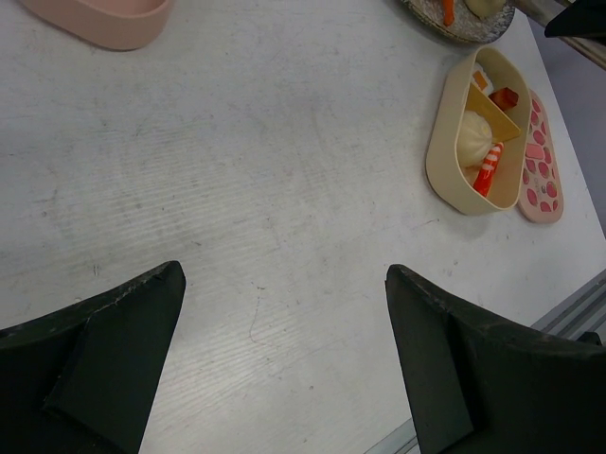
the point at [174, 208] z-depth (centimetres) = 26.1
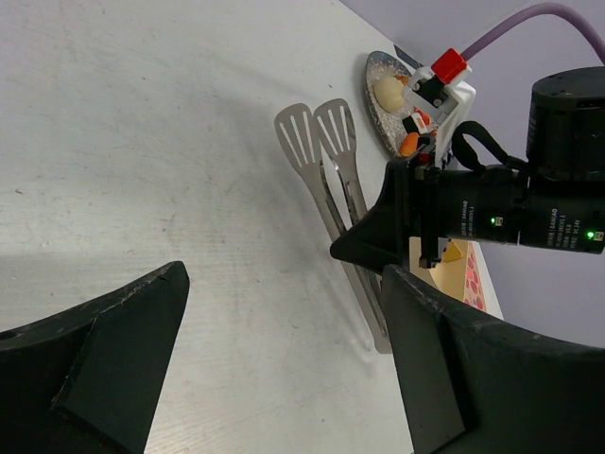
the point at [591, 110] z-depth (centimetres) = 20.5
